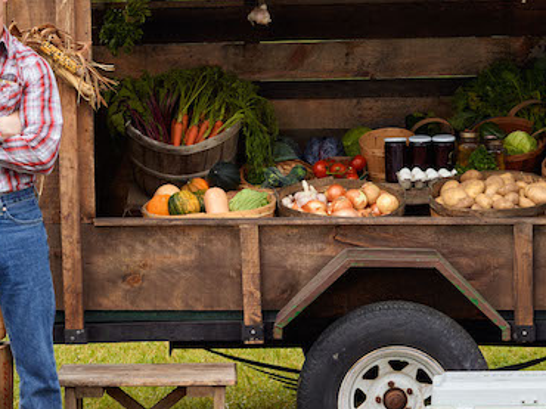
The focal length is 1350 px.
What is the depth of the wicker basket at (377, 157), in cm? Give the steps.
Opposite edges: (384, 127), (384, 180)
True size ~ 29.9 cm
Size in the image = 180 - 127 = 53 px
Depth = focal length * true size / size in the image = 1350 * 29.9 / 53 = 761.6 cm
